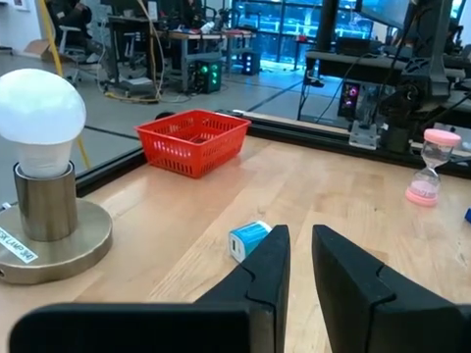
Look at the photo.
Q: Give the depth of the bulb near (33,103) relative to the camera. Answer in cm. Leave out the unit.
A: 20.7
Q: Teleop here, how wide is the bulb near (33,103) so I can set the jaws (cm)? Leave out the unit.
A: 5.4
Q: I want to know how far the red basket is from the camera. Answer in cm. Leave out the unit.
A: 42.4
